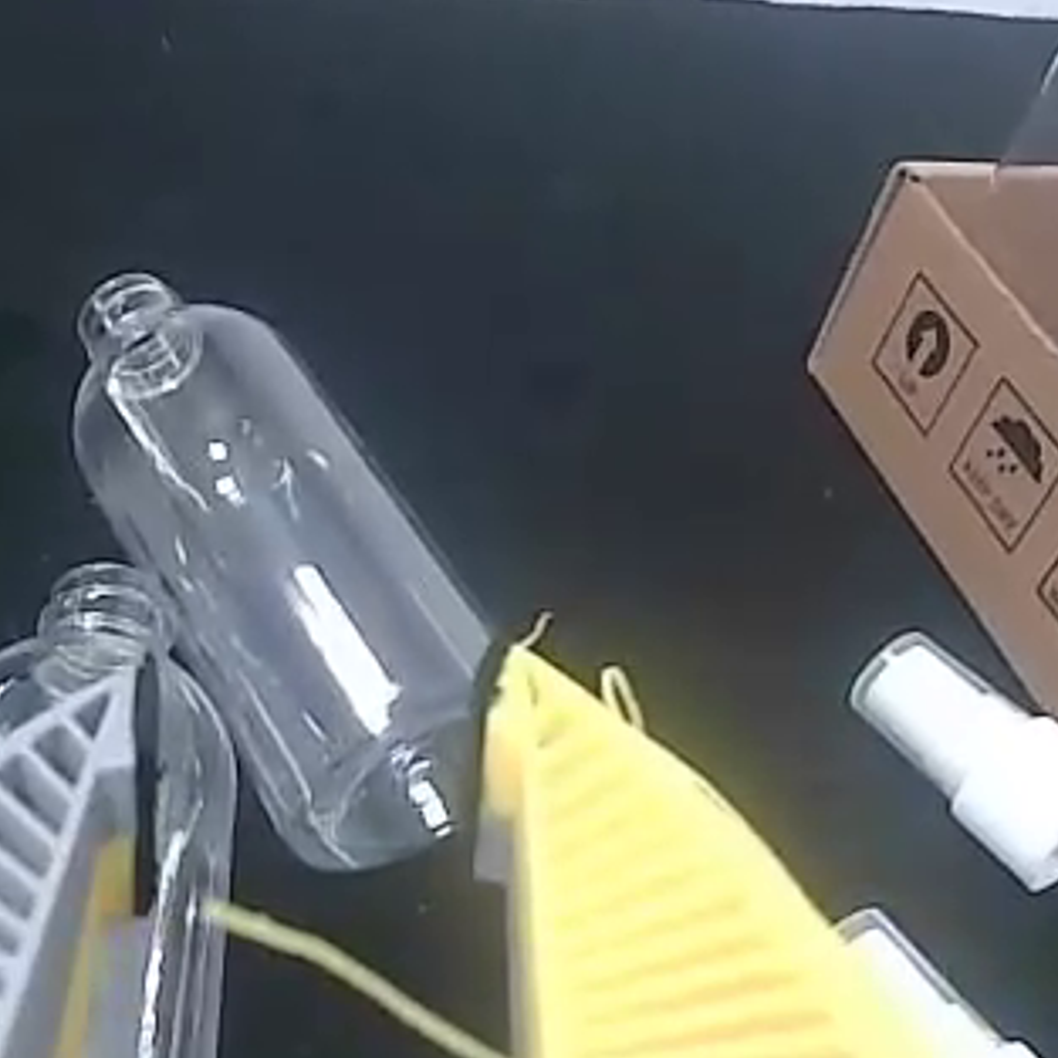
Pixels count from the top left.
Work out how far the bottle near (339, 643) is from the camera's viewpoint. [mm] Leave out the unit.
212
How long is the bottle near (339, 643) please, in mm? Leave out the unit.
104
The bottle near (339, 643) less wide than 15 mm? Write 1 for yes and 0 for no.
0
